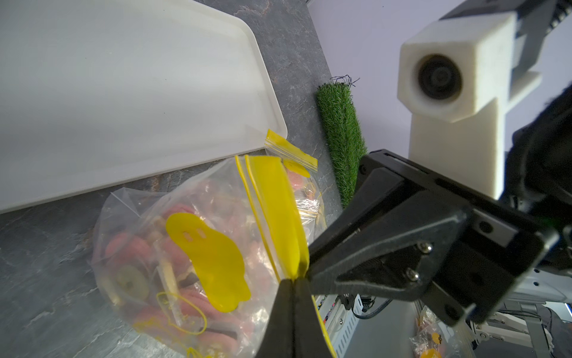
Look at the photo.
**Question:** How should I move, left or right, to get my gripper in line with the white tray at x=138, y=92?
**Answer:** left

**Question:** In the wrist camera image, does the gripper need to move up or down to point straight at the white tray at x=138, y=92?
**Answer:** up

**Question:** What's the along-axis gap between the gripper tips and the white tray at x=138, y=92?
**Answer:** approximately 18.9 centimetres

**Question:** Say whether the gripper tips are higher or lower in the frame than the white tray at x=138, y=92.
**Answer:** lower

